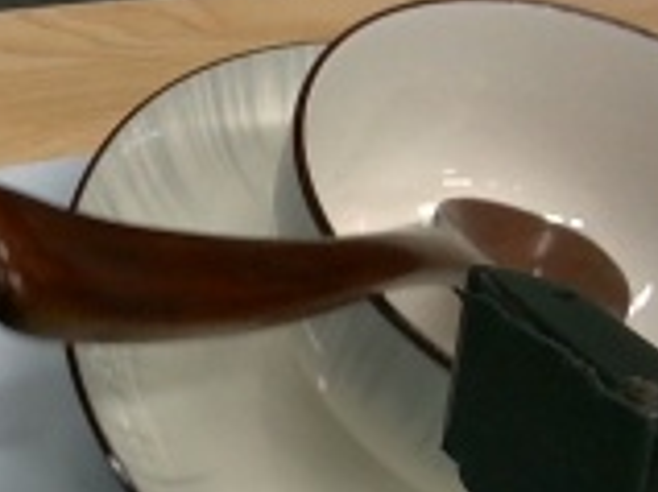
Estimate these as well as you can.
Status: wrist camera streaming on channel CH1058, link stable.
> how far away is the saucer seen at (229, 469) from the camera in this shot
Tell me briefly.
The depth at the saucer seen at (229, 469) is 18.2 cm.
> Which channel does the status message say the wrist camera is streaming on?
CH1058
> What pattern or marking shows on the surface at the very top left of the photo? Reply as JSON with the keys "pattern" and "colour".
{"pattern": "wood grain", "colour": "light brown"}
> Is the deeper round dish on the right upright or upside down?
Upright, open side up
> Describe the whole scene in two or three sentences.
A pale bowl with a dark rim sits on a wider pale dish with a matching rim, with a light wooden surface behind them. A brown utensil with a long handle reaches across from the left, its rounded end over the bowl. A dark, rough-edged block, likely part of the gripper, juts in at the lower right.
